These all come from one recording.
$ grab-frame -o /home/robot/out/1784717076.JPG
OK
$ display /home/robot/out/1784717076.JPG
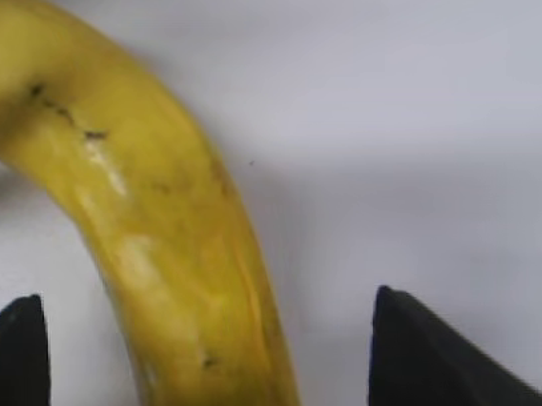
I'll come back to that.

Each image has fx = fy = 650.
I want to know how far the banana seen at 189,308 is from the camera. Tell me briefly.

Looks like 5.0 inches.

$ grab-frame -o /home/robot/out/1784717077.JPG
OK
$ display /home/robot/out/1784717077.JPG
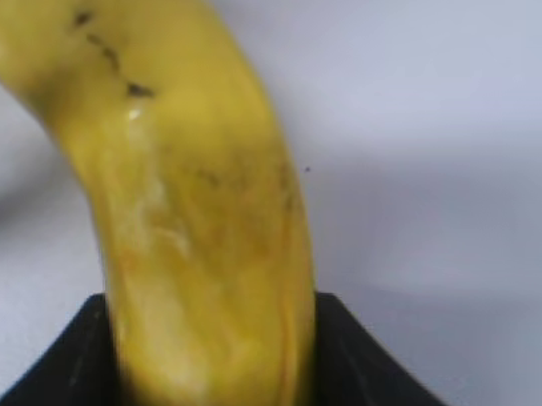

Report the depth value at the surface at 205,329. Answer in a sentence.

The depth is 3.5 inches.

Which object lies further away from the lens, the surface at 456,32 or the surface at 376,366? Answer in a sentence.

The surface at 456,32 is the more distant one.

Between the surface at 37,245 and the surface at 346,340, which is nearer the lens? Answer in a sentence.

The closer one is the surface at 346,340.

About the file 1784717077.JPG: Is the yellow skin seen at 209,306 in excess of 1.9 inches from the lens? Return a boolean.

True

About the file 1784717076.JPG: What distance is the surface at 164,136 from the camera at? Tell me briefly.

About 5.3 inches.

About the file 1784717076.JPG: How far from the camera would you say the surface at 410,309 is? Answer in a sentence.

The camera is 4.4 inches from the surface at 410,309.

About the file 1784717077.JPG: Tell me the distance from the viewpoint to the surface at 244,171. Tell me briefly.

Approximately 3.6 inches.

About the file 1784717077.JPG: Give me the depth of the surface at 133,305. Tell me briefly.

Around 3.6 inches.

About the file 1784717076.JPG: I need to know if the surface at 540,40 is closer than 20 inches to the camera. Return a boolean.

True

